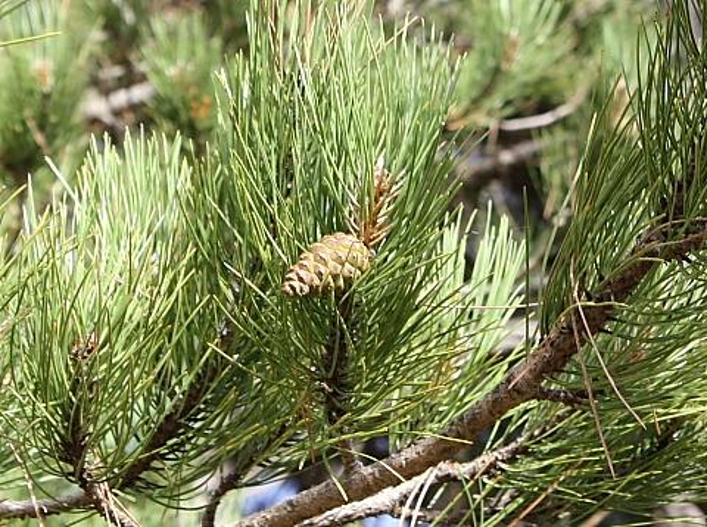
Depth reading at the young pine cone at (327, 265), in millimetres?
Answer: 1088 mm
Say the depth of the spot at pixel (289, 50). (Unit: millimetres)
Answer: 1173 mm
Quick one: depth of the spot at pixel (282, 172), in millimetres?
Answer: 1151 mm
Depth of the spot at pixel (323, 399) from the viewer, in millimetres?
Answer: 1185 mm
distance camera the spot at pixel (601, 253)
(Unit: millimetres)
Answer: 1088 mm
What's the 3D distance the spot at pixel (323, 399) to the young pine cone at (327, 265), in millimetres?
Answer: 132 mm
